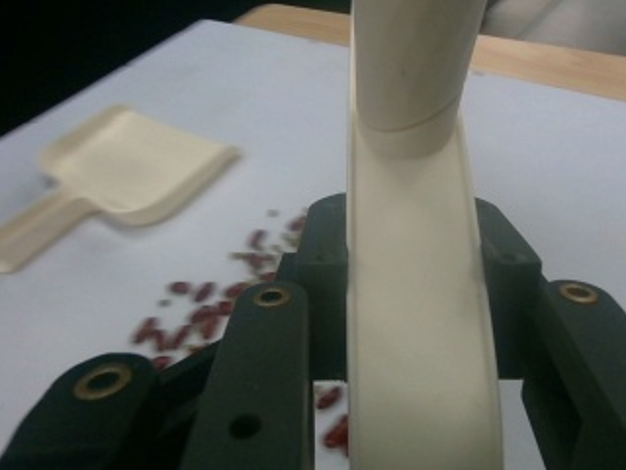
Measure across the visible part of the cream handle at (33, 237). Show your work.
Physical span ≈ 3.2 cm
Edge pixels: (19, 215), (42, 250)
Span in the image = √((42 − 19)² + (250 − 215)²) = 42 px
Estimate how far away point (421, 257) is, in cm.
8.4
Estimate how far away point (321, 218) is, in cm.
9.7
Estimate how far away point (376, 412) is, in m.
0.070
